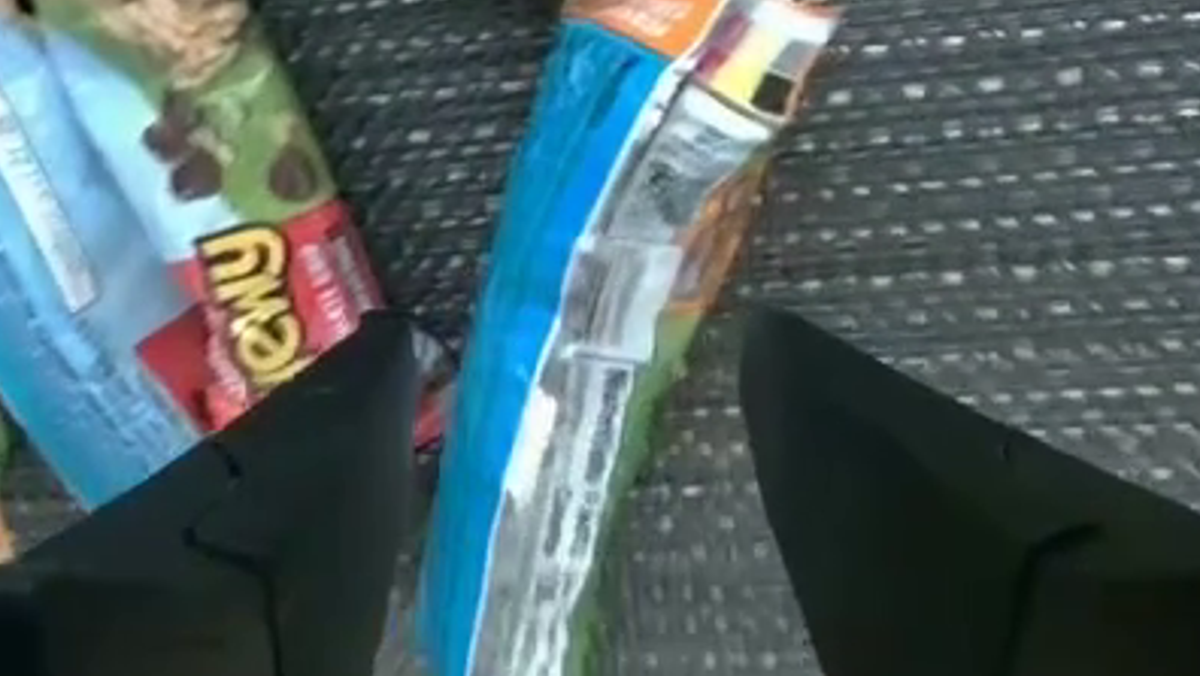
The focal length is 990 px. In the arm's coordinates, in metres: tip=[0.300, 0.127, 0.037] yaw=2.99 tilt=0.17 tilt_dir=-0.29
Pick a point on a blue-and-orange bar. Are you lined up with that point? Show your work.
Blue-and-orange bar: pixel (622, 201)
Going straight down, the gripper lands at: (607, 319)
Offset right in the picture: about 0.001 m
Offset up in the picture: about 0.015 m
Picture right, in the arm's axes = (cos(yaw), sin(yaw)) = (cos(2.99), sin(2.99)) = (-0.989, 0.151)
Picture up, in the arm's axes = (-sin(yaw), cos(yaw)) = (-0.151, -0.989)
Move = offset right * picture right + offset up * picture up = 0.001 * (-0.989, 0.151) + 0.015 * (-0.151, -0.989) = (-0.003, -0.015) m
Target = tip + move = (0.300, 0.127) + (-0.003, -0.015) = (0.297, 0.112) m
Length of the move = sqrt((-0.003)^2 + (-0.015)^2) = 0.015 m
Lined up (within 0.02 m)? 0.015 < 0.02, so yes
